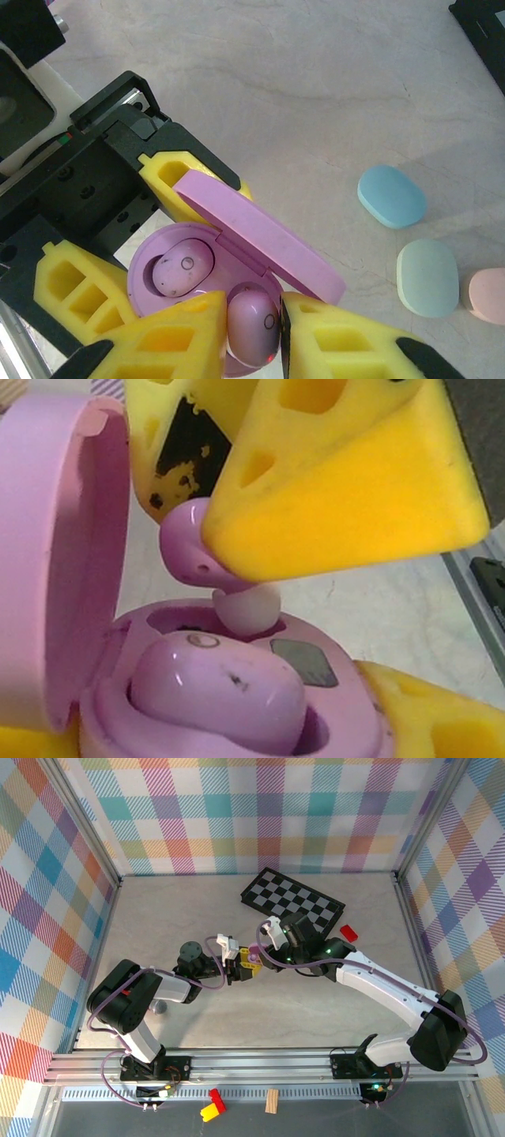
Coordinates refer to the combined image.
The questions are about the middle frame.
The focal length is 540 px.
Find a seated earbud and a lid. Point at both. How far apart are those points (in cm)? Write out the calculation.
Seated earbud: at (216, 694), depth ≈ 5.8 cm
Lid: at (47, 565), depth ≈ 4.7 cm
Gap in the image plane ≈ 2.1 cm
Depth gap = 5.8 − 4.7 = 1.1 cm
Distance = √(gap in the image plane² + depth gap²) = √(2.1² + 1.1²) = 2.4 cm
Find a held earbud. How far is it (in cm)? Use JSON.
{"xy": [193, 550], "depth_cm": 8.0}
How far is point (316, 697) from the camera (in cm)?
6.6
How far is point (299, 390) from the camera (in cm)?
7.4
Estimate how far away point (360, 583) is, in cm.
45.6
